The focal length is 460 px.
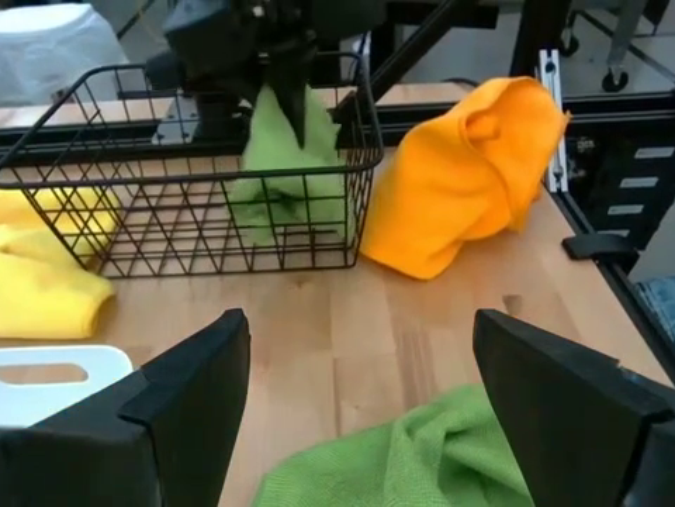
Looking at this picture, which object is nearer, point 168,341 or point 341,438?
point 341,438

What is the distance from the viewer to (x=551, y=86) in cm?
48.8

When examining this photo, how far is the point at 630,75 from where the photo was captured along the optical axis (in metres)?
2.42

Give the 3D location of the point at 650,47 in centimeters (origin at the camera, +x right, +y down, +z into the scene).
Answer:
(179.5, -118.3, 268.1)

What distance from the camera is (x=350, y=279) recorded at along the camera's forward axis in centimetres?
39.8

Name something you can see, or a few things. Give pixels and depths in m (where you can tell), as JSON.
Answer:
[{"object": "orange towel", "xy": [463, 178], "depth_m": 0.368}, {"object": "green towel", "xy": [277, 161]}]

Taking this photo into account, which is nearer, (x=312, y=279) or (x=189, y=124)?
(x=312, y=279)

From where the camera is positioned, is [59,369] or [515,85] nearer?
[59,369]

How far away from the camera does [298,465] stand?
0.26 meters

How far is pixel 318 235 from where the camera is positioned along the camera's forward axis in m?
0.43

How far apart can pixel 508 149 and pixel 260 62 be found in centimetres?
21.7

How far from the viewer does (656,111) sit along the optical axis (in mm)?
562

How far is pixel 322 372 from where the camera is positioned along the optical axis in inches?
12.96

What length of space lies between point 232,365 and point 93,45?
7.706ft

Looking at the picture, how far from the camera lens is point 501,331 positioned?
93 mm

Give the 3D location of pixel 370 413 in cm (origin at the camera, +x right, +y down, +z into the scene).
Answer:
(2.2, 10.7, 30.5)

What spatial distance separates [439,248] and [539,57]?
0.866ft

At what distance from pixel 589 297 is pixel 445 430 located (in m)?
0.20
